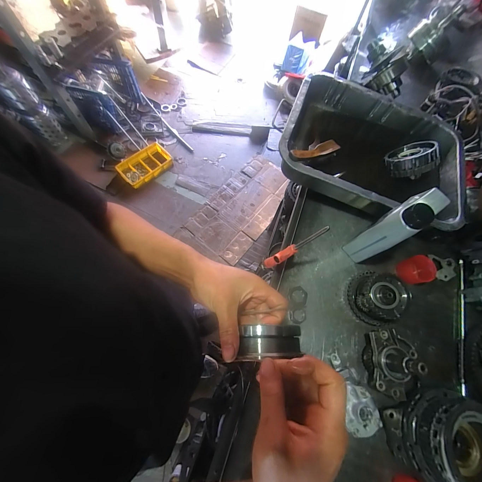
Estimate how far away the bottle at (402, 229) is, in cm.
50.8
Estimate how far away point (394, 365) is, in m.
0.42
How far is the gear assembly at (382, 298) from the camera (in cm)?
52.9
